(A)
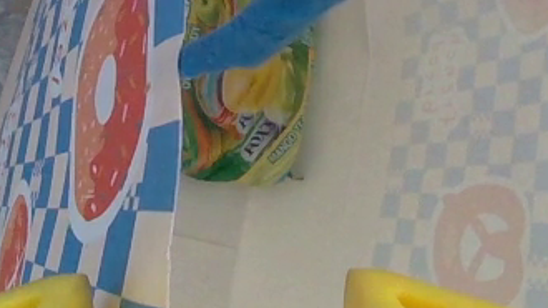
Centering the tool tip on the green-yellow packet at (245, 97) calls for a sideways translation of 1.8 cm to the right.
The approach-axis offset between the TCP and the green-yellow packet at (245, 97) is 25.6 cm.
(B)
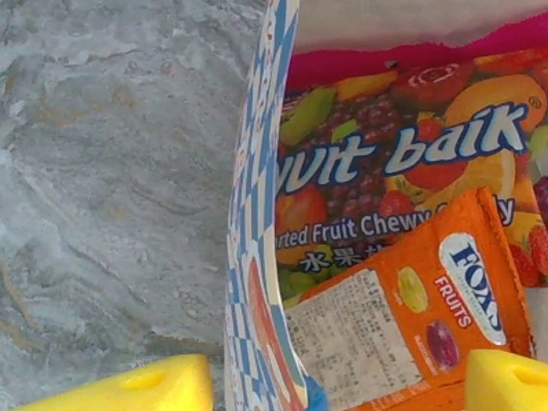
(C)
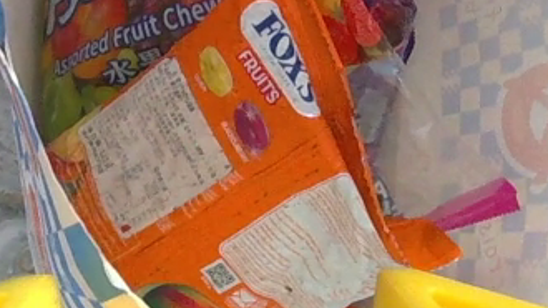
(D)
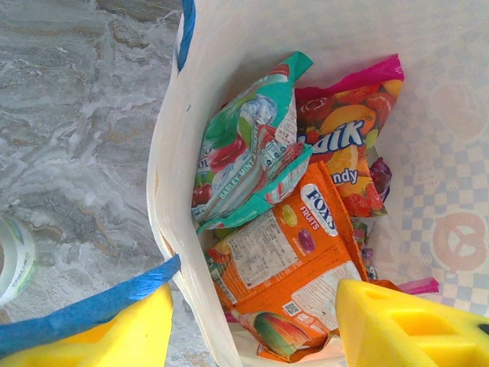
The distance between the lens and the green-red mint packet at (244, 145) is 23.5 cm.
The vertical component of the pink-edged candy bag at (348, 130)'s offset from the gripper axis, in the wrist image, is 0.6 cm up.
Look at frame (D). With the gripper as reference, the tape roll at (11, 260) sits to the left.
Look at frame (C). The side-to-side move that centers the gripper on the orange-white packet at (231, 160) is 0.6 cm to the right.
